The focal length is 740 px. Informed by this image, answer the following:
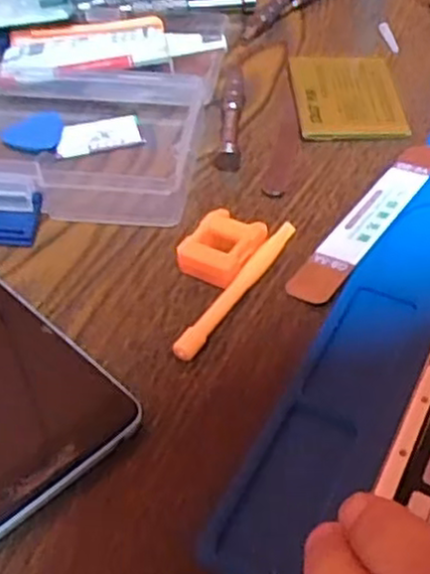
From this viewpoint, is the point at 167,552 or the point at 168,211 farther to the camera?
the point at 168,211

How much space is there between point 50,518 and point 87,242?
127mm

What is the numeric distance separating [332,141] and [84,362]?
0.574 feet

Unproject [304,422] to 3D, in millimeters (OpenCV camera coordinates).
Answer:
(31, 47, 250)

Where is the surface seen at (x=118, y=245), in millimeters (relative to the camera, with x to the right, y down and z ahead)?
(-40, -17, 321)

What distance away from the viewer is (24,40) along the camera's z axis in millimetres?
432

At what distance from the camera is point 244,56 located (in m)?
0.430

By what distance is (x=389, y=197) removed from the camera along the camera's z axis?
0.327 meters

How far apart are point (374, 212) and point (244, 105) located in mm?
105

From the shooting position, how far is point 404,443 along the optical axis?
9.15 inches

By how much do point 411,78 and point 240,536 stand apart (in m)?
0.286

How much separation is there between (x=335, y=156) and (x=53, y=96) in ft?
0.485

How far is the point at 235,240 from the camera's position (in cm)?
30.5

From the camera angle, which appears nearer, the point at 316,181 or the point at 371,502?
the point at 371,502

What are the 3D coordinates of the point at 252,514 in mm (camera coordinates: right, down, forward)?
(12, 71, 228)

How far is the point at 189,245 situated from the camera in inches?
11.86

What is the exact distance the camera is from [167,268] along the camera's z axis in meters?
0.310

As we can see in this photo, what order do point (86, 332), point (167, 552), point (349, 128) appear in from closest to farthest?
point (167, 552) → point (86, 332) → point (349, 128)

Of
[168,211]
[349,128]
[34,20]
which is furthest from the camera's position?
[34,20]

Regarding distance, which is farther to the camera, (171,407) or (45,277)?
(45,277)

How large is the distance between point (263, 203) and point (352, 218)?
42mm

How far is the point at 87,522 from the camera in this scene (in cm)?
23.2

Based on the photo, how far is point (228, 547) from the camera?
8.72 inches
